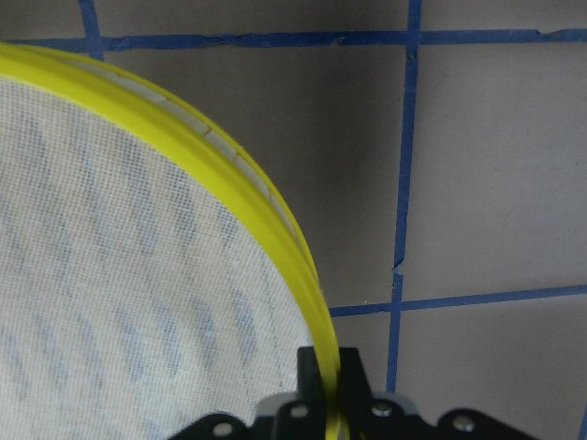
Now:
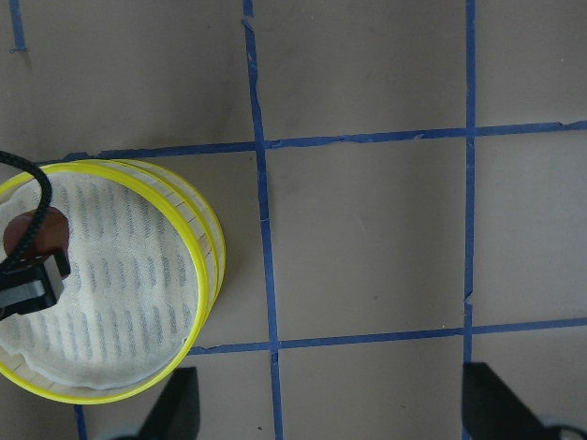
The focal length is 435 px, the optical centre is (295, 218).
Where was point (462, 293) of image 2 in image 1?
[392, 261]
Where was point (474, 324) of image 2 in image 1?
[404, 298]
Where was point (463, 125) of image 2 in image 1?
[404, 28]
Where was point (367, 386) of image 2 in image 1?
hidden
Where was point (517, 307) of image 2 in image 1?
[458, 278]
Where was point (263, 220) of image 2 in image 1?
hidden
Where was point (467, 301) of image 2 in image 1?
[397, 271]
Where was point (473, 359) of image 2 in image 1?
[401, 340]
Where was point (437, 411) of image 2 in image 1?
hidden
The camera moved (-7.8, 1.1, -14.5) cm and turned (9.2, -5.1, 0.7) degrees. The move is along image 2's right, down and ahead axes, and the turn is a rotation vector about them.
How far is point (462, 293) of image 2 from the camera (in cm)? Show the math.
Same point in image 1: (392, 261)
Lens distortion: small
Without the rotation = (392, 261) rotated by (-9.2, 5.1, -0.7) degrees = (438, 334)
Shift in y = 334 - 293 = 41 px
Pixels from centre = 334 - 218 = 116 px
Depth = (focal length · move down - pixels from centre · move ahead) / shift = (435 · 1.1 - 116 · (-14.5)) / 41 = (478.5 - (-1682)) / 41 = 2160.5 / 41 = 52.7 cm
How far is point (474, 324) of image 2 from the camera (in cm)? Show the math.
Same point in image 1: (404, 298)
Lens distortion: small
Without the rotation = (404, 298) rotated by (-9.2, 5.1, -0.7) degrees = (454, 375)
Shift in y = 375 - 324 = 51 px
Pixels from centre = 375 - 218 = 157 px
Depth = (focal length · move down - pixels from centre · move ahead) / shift = (435 · 1.1 - 157 · (-14.5)) / 51 = (478.5 - (-2276.5)) / 51 = 2755 / 51 = 54.0 cm
